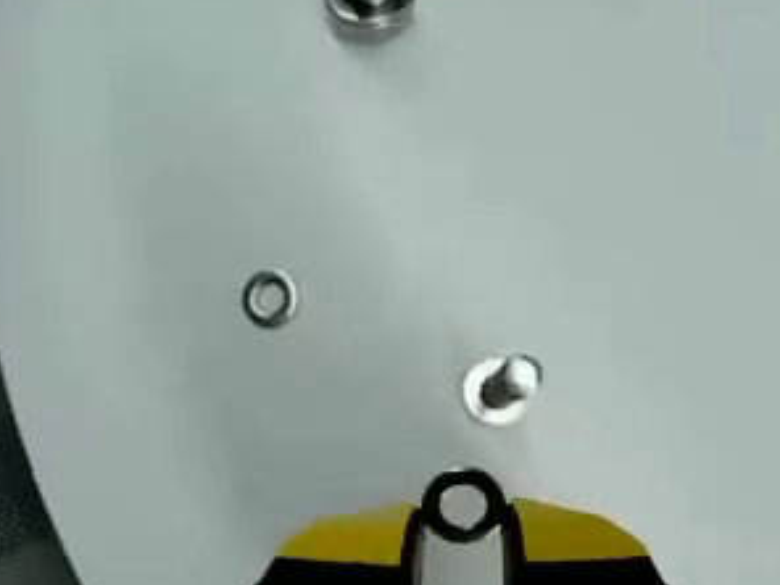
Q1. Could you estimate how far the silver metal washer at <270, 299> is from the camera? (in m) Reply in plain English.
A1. Approximately 0.182 metres.

